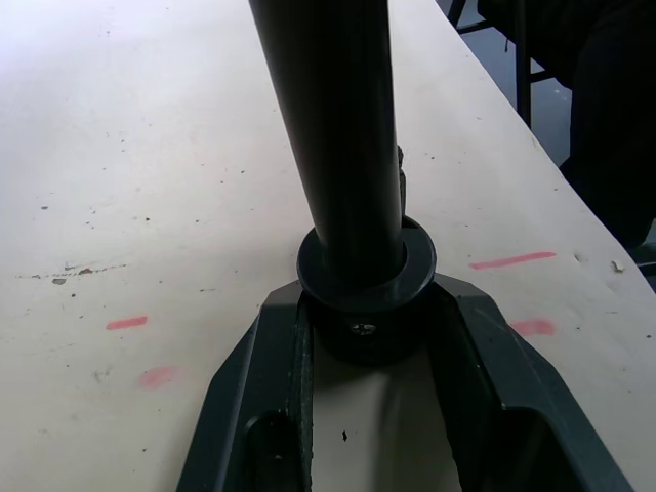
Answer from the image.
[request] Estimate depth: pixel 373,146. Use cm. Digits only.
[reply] 6.0
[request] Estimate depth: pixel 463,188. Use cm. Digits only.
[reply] 12.2
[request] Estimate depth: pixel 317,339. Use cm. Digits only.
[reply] 9.6
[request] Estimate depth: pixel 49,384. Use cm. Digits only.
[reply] 9.7
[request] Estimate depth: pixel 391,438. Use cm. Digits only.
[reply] 8.2
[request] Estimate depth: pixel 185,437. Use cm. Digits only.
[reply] 8.5
